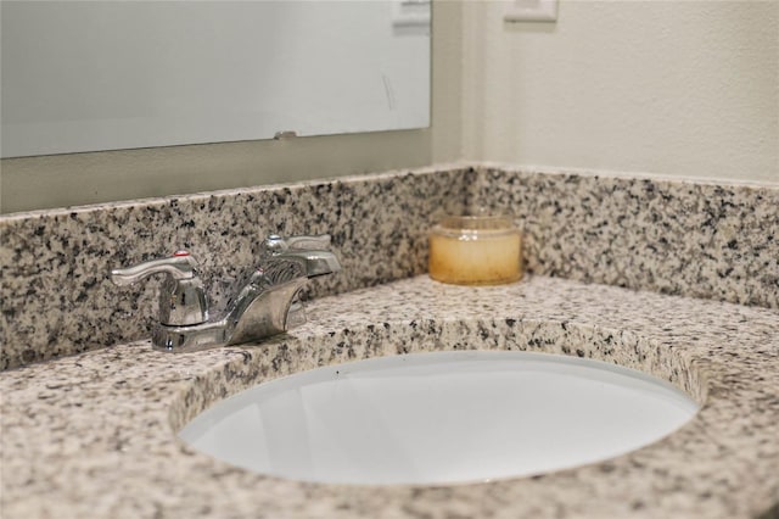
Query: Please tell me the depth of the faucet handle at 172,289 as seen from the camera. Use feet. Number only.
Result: 4.0
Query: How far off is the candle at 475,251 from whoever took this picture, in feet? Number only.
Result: 4.8
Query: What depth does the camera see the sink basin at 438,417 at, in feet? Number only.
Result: 4.2
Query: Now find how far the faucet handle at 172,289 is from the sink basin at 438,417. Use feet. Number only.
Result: 0.8
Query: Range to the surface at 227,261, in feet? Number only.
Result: 4.3
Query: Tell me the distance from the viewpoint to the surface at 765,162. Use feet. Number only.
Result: 4.5
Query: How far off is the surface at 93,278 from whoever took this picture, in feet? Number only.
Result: 4.0
